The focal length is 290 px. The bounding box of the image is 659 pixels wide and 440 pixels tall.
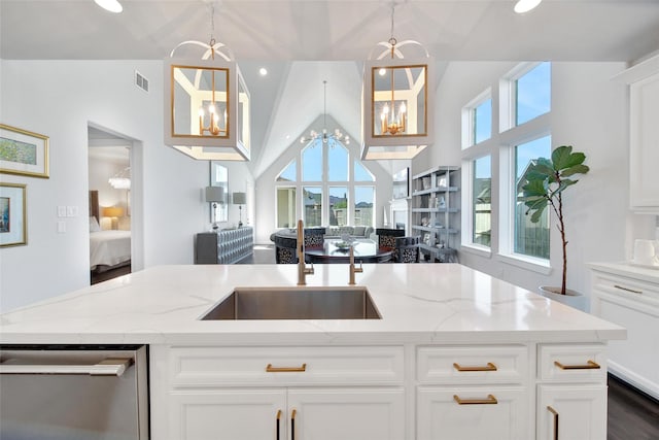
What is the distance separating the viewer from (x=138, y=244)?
12.8 ft

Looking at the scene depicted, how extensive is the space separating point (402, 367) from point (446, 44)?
7.33ft

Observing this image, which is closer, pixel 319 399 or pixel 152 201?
pixel 319 399

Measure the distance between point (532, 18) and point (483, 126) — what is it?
2937mm

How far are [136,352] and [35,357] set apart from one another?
0.33 meters

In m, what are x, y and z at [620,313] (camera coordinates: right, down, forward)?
(1.96, 0.63, 1.96)

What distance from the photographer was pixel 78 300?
4.15ft

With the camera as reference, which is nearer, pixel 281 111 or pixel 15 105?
pixel 15 105

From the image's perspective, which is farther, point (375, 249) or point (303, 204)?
point (303, 204)

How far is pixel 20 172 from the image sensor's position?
2373 millimetres

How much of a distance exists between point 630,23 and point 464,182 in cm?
319

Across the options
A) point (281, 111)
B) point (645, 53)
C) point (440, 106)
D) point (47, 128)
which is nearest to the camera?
point (645, 53)

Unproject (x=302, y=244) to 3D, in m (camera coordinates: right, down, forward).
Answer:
(-0.15, 0.13, 1.55)

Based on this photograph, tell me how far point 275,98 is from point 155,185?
3.39 meters

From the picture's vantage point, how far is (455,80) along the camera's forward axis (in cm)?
527

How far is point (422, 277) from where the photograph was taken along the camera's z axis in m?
1.68

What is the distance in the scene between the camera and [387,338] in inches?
36.5

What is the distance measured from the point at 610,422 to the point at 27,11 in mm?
4260

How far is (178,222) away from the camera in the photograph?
4.88m

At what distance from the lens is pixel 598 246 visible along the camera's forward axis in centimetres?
254

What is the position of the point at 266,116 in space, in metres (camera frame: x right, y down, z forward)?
(-1.47, -2.40, 6.77)

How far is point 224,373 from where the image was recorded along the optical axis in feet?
3.05

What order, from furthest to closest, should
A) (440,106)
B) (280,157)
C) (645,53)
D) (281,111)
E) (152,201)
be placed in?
(280,157), (281,111), (440,106), (152,201), (645,53)
